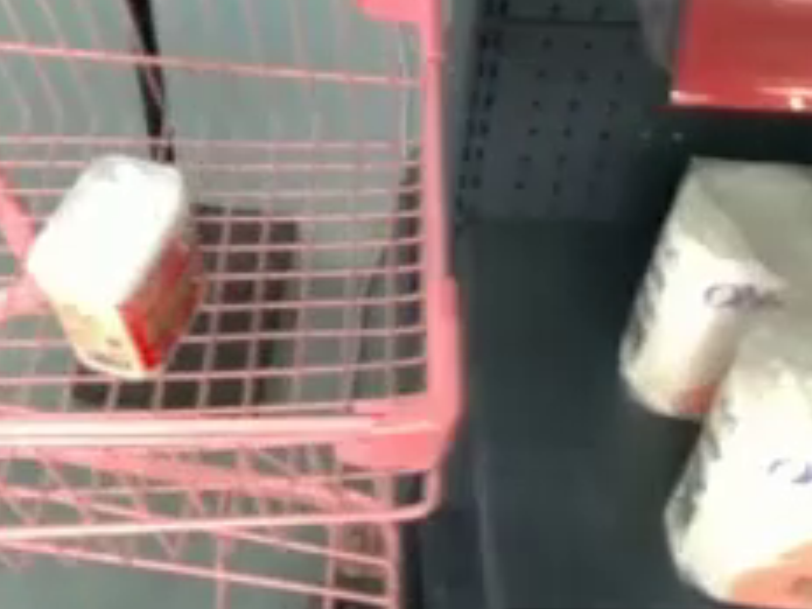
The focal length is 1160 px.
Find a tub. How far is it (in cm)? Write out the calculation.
Location: (113, 260)
Edge pixels: (49, 214), (194, 306)
Apparent size = sqrt((194 - 49)^2 + (306 - 214)^2) = 172 px
Real size ≈ 9.2 cm
Depth = focal length * real size / apparent size = 1160 * 9.2 / 172 = 62.0 cm
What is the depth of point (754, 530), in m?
0.563
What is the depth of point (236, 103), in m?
1.596
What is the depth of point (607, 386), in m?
0.713
